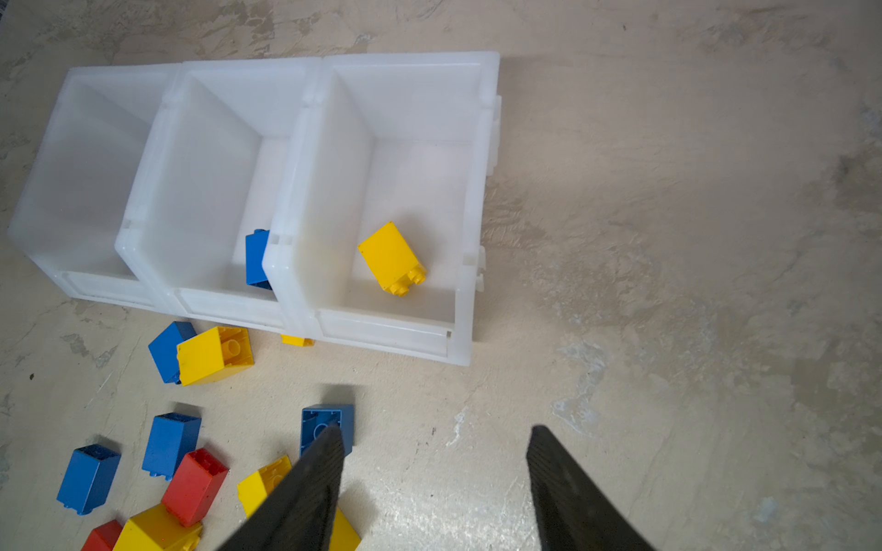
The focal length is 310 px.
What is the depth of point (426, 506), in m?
0.220
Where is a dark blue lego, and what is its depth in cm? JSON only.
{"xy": [93, 463], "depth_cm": 26.0}
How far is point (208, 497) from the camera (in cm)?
24.3
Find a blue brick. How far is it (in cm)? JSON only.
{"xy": [319, 414], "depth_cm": 23.0}
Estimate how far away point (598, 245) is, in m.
0.232
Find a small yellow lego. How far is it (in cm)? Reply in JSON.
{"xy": [396, 268], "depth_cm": 22.2}
